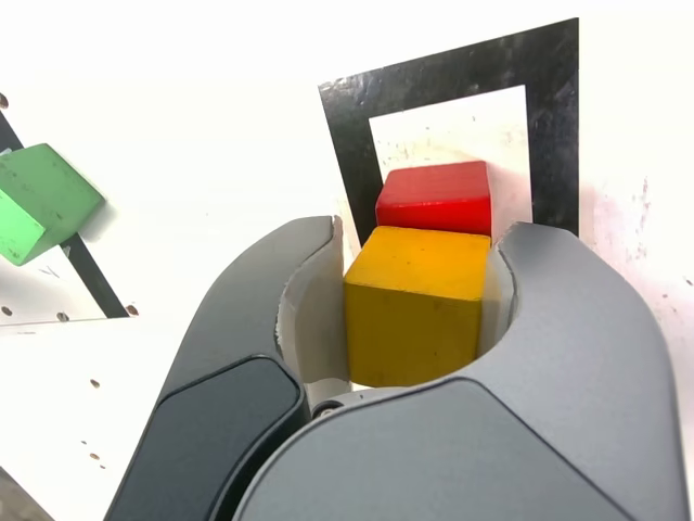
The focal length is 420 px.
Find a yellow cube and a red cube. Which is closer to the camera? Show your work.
Yellow cube: pixel (415, 281), depth: about 11.4 cm
Red cube: pixel (445, 198), depth: about 14.5 cm
Compare the depths: 11.4 < 14.5
Closer: yellow cube
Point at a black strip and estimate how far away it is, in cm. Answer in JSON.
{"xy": [538, 59], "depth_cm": 15.3}
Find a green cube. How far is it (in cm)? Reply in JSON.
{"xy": [49, 201], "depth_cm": 20.9}
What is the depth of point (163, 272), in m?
0.25
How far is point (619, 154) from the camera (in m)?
0.16
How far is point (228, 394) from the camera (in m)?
0.07
